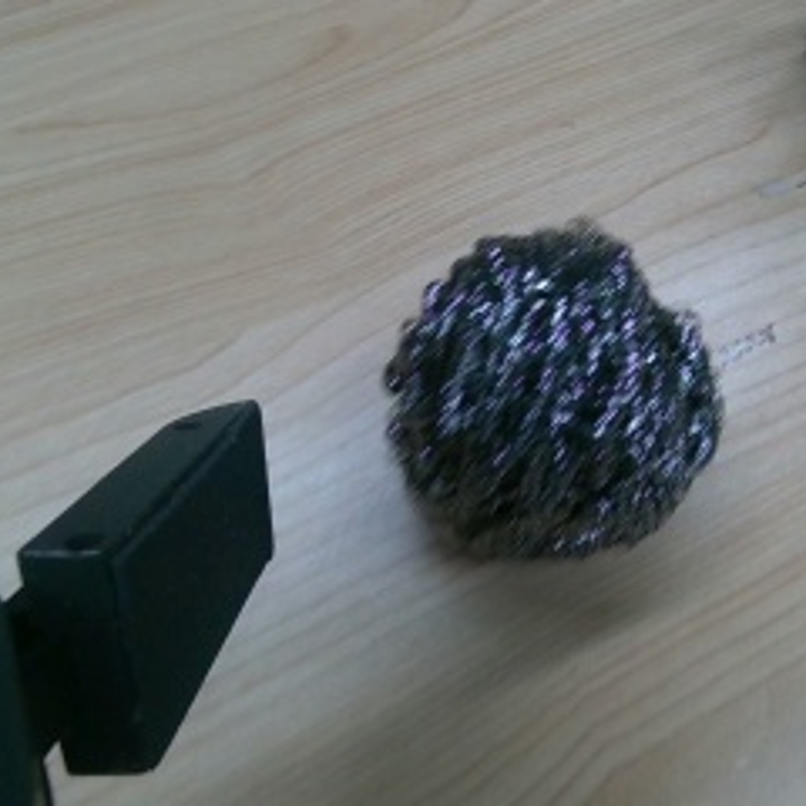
I need the width of the scouring ball at (552,377).
56 mm

Give me the range from the camera to the scouring ball at (552,377).
113 mm

